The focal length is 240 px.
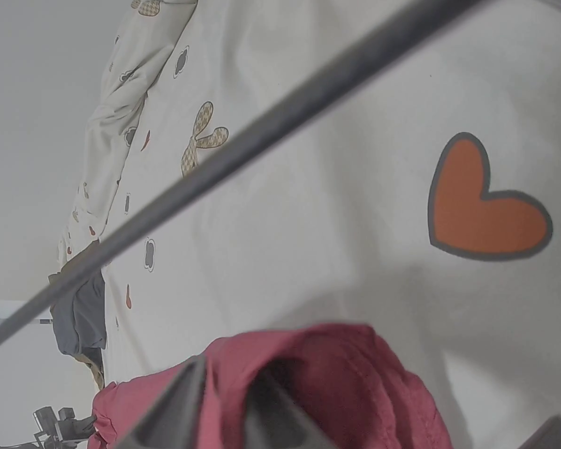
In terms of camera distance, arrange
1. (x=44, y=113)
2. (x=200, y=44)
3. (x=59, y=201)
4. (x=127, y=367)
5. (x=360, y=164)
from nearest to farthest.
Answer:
(x=360, y=164) → (x=200, y=44) → (x=127, y=367) → (x=44, y=113) → (x=59, y=201)

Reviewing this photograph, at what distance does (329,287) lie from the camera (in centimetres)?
10.8

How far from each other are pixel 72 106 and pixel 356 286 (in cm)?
113.3

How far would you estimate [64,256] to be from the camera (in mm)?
1000

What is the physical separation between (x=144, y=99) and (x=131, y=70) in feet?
0.269

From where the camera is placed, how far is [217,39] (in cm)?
20.2

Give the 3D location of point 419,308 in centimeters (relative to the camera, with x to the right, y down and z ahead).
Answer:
(5.0, 2.8, 8.0)

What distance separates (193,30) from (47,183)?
117.7 centimetres

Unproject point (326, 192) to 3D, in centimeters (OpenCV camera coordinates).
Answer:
(2.1, -1.5, 11.4)

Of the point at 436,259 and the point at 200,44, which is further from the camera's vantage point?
the point at 200,44

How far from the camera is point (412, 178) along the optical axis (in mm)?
88

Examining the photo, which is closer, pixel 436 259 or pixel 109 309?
pixel 436 259

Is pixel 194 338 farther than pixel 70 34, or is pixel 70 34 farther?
pixel 70 34

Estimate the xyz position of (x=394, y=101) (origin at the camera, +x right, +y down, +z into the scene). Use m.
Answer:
(0.049, -0.049, 0.093)

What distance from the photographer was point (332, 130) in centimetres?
11.3

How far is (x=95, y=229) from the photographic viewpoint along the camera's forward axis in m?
0.735

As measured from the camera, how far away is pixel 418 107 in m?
0.087

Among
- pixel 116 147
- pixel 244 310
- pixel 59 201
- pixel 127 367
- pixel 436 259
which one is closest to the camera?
pixel 436 259

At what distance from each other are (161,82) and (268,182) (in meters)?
0.326

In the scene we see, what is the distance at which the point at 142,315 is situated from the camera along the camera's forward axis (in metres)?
0.292

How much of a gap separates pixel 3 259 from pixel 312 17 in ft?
6.841

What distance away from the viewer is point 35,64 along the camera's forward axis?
1.611 feet

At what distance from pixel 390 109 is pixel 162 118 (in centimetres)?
30.6
